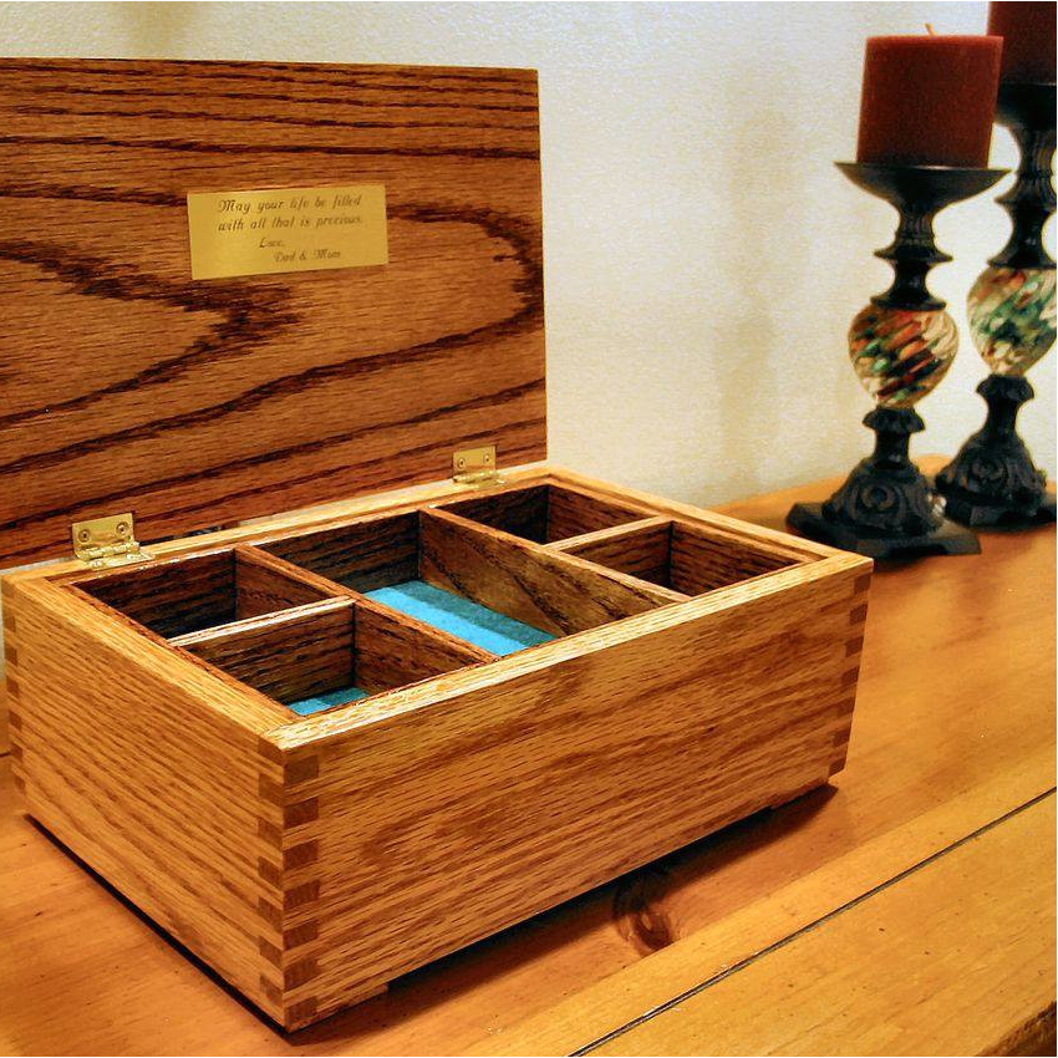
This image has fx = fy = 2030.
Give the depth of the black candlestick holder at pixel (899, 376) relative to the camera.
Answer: It's about 1155 millimetres away.
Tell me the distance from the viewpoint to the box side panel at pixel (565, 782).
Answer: Depth: 774 millimetres.
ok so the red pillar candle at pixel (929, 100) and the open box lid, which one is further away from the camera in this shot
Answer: Probably the red pillar candle.
